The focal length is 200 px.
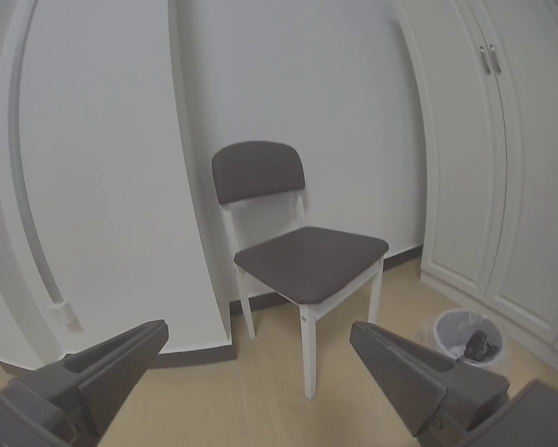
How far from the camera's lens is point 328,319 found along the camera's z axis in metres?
0.890

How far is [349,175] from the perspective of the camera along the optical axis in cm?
99.1

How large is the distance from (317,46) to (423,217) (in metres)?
1.200

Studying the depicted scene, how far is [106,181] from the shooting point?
18.09 inches

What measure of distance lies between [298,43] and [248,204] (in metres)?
0.810

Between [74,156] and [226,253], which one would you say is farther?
[226,253]

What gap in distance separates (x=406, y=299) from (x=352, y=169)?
0.722 m

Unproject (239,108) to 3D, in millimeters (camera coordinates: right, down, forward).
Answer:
(-158, -485, 775)

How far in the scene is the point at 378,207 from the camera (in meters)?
1.090

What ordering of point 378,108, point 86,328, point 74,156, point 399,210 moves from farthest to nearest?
point 399,210, point 378,108, point 86,328, point 74,156

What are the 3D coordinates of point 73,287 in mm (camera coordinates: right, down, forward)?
(-727, 232, 485)

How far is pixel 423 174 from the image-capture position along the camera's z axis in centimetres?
114.1

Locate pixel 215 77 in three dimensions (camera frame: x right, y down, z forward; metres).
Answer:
(-0.255, -0.618, 0.713)

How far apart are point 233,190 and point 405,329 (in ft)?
2.963

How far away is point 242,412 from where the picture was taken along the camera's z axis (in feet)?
1.601

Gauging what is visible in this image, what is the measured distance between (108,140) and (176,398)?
887 millimetres

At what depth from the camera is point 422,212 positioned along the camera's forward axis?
1208 mm

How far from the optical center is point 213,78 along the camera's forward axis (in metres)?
0.712

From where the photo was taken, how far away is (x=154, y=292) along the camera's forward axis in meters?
0.571

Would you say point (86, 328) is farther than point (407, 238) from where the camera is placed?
No

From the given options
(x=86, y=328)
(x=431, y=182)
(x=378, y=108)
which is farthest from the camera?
(x=378, y=108)

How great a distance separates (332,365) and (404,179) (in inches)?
41.58

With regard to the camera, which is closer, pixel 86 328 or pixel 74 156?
pixel 74 156
